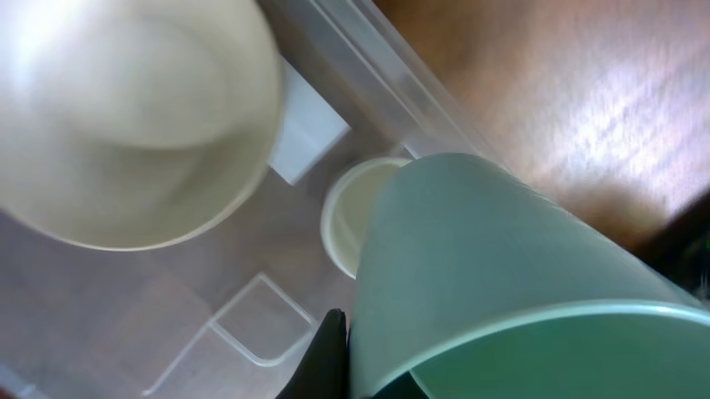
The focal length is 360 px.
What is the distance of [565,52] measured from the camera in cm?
30.3

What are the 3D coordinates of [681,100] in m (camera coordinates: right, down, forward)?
(0.289, -0.089, 0.317)

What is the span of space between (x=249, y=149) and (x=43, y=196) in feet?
0.453

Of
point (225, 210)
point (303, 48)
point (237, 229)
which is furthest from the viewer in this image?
point (237, 229)

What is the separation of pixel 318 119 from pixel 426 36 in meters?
0.112

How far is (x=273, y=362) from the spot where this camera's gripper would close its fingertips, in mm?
290

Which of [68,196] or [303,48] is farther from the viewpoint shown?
[303,48]

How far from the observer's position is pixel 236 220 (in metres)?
0.316

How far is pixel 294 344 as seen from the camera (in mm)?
343

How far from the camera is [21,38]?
0.233m

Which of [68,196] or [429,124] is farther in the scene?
[429,124]

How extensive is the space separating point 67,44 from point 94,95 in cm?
3.6

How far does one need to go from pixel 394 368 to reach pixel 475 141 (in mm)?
283

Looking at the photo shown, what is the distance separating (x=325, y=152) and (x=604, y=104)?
9.77 inches

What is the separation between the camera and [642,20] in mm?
301

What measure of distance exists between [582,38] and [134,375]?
19.99 inches

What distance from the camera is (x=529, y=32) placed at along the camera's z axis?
0.298 m

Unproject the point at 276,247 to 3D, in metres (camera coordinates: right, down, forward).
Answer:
(-0.071, 0.042, 0.323)

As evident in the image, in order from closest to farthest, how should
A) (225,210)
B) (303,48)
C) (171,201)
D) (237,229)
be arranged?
(225,210)
(171,201)
(303,48)
(237,229)

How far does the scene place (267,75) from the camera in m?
0.235

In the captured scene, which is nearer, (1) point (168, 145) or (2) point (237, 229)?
(1) point (168, 145)

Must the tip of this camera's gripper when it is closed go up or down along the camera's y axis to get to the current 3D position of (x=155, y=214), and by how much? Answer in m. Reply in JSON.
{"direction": "up", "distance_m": 0.024}

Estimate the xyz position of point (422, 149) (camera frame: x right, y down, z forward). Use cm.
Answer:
(5.7, -4.5, 31.3)

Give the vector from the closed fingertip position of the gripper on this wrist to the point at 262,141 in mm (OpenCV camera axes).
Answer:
(-62, -73, 145)

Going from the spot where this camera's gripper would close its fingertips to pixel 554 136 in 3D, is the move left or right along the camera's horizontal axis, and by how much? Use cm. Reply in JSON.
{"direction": "right", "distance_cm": 17.6}

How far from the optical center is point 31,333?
12.87 inches

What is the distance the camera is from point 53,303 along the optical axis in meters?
0.322
